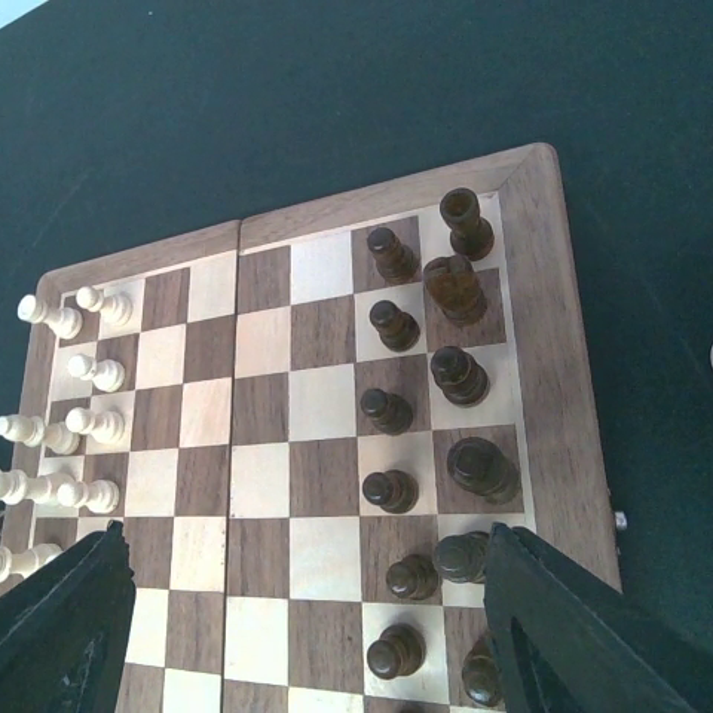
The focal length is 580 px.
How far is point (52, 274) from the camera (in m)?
0.344
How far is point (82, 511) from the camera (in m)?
0.283
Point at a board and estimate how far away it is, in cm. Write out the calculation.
Pixel: (248, 348)
Edge pixels: (120, 486), (595, 413)
Apparent size = √((595 − 120)² + (486 − 413)²) = 481 px
Actual size ≈ 20.4 cm
Distance from the camera = focal length × actual size / apparent size = 580 × 20.4 / 481 = 24.6 cm
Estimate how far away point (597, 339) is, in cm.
22.2
